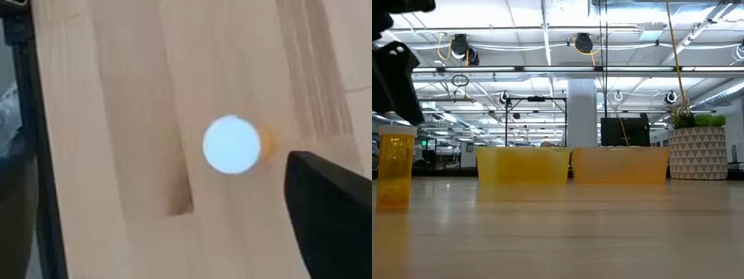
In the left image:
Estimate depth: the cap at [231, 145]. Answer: 0.238 m
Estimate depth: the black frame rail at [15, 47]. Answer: 0.370 m
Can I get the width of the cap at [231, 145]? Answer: 0.027 m
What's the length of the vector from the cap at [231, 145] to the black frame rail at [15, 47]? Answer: 0.189 m
